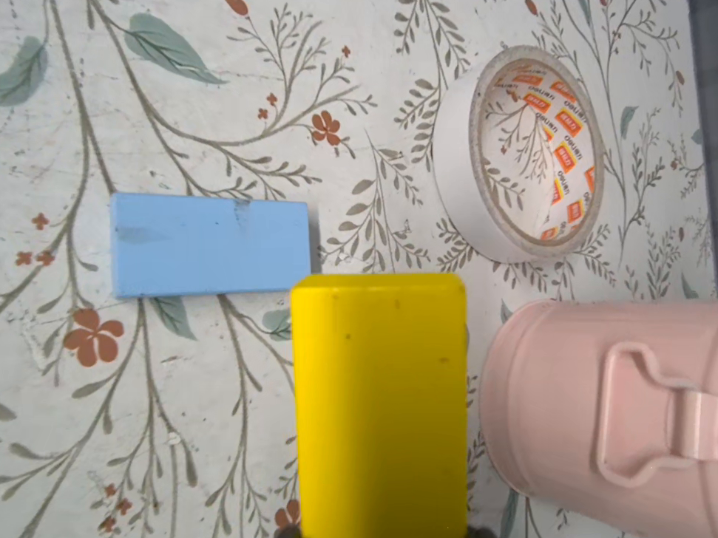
the light blue block located at [187, 244] ↔ the tape roll located at [517, 148] distance (inches): 6.8
the light blue block located at [187, 244] maximum length (inches): 2.4
deeper of the pink cup located at [631, 398] and the tape roll: tape roll
